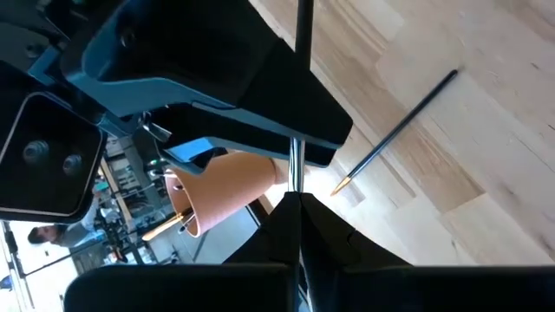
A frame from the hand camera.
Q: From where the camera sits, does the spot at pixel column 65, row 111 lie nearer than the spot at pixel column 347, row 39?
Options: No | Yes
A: Yes
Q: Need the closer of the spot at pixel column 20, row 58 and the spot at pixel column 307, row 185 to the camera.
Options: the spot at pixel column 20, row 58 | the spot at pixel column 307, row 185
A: the spot at pixel column 20, row 58
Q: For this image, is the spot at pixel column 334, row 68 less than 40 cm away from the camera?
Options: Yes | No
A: Yes
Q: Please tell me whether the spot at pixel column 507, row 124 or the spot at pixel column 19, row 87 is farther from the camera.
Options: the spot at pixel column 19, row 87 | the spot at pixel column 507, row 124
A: the spot at pixel column 507, row 124
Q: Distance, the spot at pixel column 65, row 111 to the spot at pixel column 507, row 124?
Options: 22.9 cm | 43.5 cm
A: 22.9 cm
